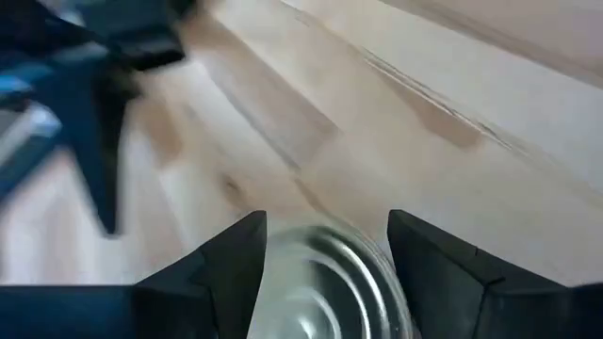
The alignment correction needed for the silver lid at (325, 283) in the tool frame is 0.001 metres right and 0.050 metres down.
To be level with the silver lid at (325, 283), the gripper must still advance 0.028 metres.
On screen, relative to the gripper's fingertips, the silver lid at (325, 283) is lower.
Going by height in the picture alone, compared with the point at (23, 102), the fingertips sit lower.
